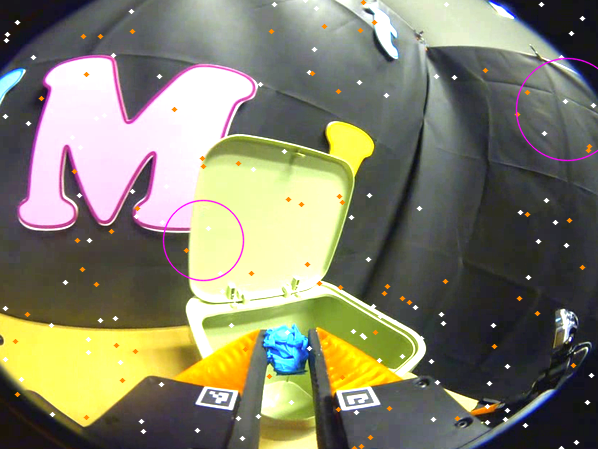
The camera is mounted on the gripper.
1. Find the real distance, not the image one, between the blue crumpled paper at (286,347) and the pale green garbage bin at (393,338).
I'd say 0.174 m.
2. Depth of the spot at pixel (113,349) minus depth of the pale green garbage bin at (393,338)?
Something like 0.082 m.
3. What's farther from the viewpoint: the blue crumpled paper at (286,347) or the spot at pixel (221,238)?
The spot at pixel (221,238) is further away.
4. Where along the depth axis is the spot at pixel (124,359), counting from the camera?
It's about 0.294 m away.
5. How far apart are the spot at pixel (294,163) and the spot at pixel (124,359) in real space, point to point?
Straight line: 0.537 m.
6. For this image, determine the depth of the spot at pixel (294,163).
0.238 m.
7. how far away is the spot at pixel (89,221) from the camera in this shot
It's roughly 0.243 m from the lens.
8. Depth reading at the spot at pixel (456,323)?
Approximately 0.548 m.
